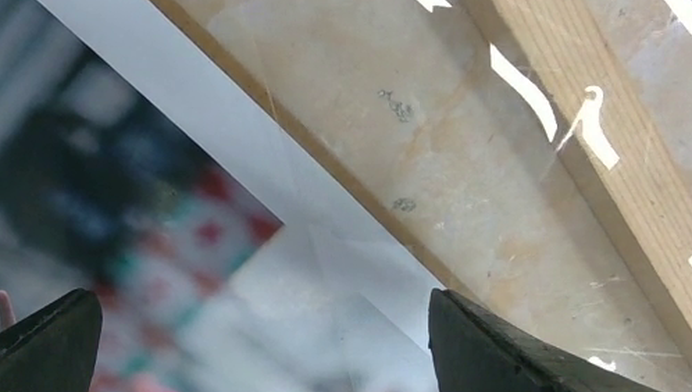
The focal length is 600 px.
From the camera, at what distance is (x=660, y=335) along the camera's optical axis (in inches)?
7.20

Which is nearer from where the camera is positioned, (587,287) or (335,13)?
(335,13)

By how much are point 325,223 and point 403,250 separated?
0.072ft

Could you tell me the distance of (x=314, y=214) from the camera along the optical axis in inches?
5.93

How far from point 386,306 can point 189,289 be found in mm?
53

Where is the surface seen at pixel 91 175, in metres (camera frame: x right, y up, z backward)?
(-0.062, 0.005, -0.139)

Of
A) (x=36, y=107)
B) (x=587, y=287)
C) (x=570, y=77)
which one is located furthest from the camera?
(x=587, y=287)

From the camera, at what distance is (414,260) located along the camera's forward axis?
0.521 feet

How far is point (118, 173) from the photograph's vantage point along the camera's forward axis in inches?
5.51

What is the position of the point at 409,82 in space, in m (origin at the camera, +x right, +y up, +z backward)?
(0.014, 0.027, -0.147)

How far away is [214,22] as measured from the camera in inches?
5.35

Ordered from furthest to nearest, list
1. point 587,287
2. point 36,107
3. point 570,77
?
point 587,287 → point 570,77 → point 36,107

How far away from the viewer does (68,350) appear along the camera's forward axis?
116 mm

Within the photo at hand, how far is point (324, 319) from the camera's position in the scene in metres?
0.161

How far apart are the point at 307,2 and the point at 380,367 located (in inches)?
3.88

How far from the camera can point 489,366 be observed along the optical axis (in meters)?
0.113

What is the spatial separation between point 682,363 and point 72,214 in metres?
0.178

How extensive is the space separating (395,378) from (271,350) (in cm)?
3.6

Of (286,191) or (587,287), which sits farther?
(587,287)

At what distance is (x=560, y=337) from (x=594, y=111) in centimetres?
6.4

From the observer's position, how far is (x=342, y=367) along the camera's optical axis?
167 millimetres

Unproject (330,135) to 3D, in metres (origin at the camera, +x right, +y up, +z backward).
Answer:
(-0.004, 0.015, -0.149)
